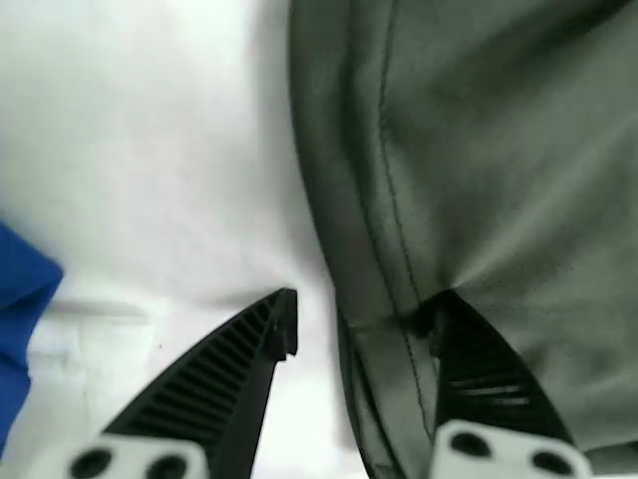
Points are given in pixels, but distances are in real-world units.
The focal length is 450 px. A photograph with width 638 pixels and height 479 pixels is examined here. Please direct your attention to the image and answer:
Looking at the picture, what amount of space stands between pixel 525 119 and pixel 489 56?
1.7 cm

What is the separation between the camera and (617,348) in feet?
0.46

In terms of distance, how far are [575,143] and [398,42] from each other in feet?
0.17

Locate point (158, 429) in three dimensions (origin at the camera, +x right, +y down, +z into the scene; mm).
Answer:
(-29, 34, 82)

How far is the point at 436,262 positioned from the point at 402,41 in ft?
0.19

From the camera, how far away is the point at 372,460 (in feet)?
0.54

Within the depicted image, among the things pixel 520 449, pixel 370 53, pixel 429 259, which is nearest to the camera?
pixel 520 449

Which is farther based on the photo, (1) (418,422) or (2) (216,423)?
(1) (418,422)

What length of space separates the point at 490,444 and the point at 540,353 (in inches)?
3.03

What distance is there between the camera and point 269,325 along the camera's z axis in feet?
0.37

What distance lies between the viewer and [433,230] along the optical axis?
0.400ft

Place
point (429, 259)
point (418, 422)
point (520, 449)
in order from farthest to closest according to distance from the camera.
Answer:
point (418, 422)
point (429, 259)
point (520, 449)

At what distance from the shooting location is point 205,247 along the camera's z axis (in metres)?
0.12

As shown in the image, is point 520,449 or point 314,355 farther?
point 314,355

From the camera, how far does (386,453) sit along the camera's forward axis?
0.16 m

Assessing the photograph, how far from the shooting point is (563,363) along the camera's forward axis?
0.461 ft

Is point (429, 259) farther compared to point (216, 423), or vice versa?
point (429, 259)

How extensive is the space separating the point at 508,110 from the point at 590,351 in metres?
0.08

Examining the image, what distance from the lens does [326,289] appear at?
13.2 cm

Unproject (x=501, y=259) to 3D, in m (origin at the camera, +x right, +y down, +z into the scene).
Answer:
(0.051, 0.006, 0.125)

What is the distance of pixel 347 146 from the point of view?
0.361ft

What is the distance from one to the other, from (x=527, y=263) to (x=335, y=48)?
78 millimetres

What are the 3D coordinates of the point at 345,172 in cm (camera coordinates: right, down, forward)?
(0.7, -1.7, 11.3)
